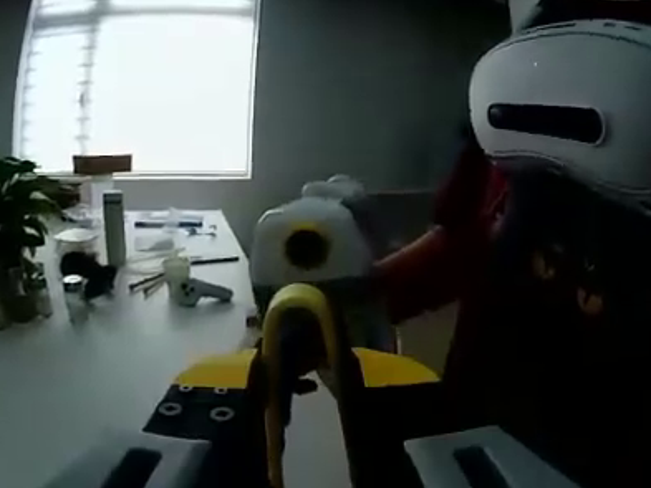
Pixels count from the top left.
Verify: the spot at column 131, row 282 has smaller depth from the camera than the spot at column 409, row 121. Format: JSON
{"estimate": true}
Verify: the spot at column 58, row 124 has smaller depth from the camera than the spot at column 332, row 229. Format: JSON
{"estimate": false}
how far away is the spot at column 295, row 15 from the camera in this shot
(in m) Round it. Format: JSON
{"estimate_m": 2.0}
Can you tell how far the spot at column 302, row 98 is from the camera (m)? Round it. Format: JSON
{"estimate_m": 2.2}
Compute the depth of the spot at column 317, row 17 in camera coordinates. (in m) Round it. Format: JSON
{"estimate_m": 2.1}
